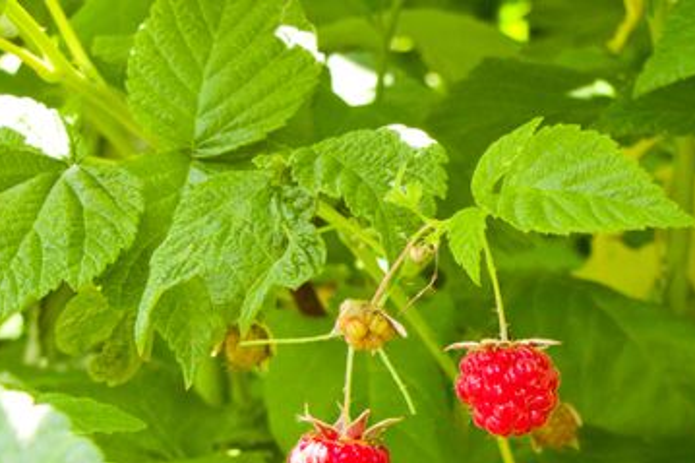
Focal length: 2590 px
- camera-to-green leaf at x=407, y=444 distance: 19.6 inches
- the small bud at x=366, y=326 long side: 0.5 inches
